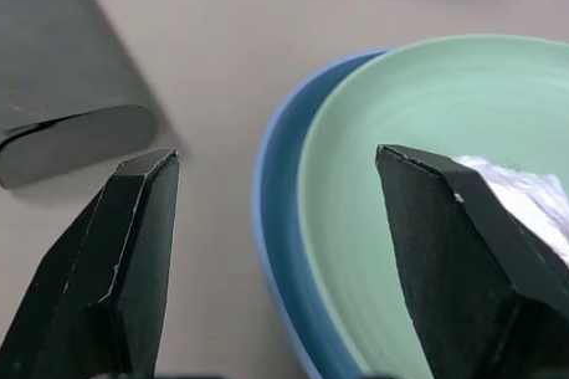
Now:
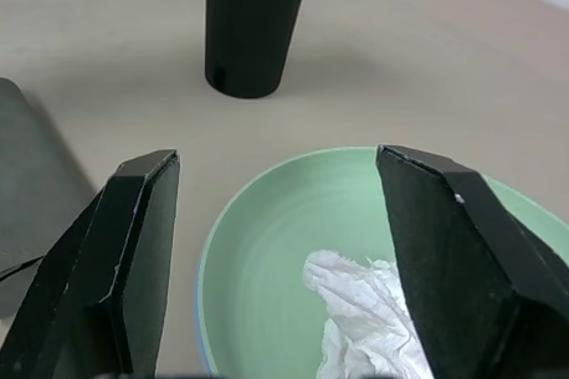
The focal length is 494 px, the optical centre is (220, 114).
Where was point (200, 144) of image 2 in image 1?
[254, 21]
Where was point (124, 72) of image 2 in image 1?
out of view
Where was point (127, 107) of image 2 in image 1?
out of view
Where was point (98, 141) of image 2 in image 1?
[135, 1]
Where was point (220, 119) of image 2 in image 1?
out of view
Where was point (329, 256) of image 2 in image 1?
hidden
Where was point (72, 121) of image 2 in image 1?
out of view
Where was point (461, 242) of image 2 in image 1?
on the gripper
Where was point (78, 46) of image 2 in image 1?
out of view
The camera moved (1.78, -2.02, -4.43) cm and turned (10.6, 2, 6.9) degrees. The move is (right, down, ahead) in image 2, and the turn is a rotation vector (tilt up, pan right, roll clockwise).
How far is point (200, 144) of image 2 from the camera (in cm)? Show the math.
Match in image 1: (254, 21)
Lens distortion: small
Without the rotation = (254, 21) rotated by (-10.6, -2, -6.9) degrees = (231, 111)
Disparity in y = 111 - 144 = -33 px
Pixels from centre = 111 - 114 = -3 px
Depth = (focal length × move down - pixels from centre × move ahead) / disparity = (494 × (-2.02) - (-3) × (-4.43)) / (-33) = (-997.88 - 13.29) / (-33) = -1011.17 / (-33) = 30.6 cm
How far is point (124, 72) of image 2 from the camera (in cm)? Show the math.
Match in image 1: out of view, so can't triangulate
Estimated depth ≈ 35.3 cm
